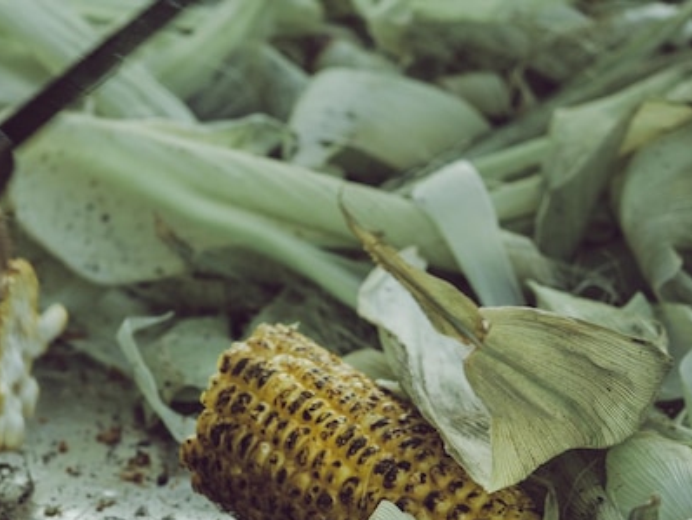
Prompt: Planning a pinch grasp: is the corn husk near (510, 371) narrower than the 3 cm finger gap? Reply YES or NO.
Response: NO

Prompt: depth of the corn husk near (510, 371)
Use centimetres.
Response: 74.0 cm

